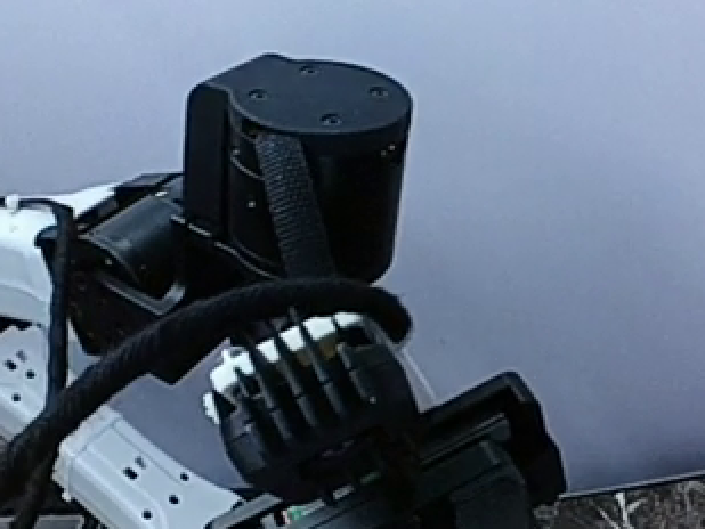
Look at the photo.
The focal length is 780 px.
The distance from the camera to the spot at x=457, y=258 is 0.56 m.
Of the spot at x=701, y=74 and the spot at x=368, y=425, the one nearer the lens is the spot at x=368, y=425.
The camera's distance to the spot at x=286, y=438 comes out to 0.14 m.
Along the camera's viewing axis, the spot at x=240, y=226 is 0.25 m out.
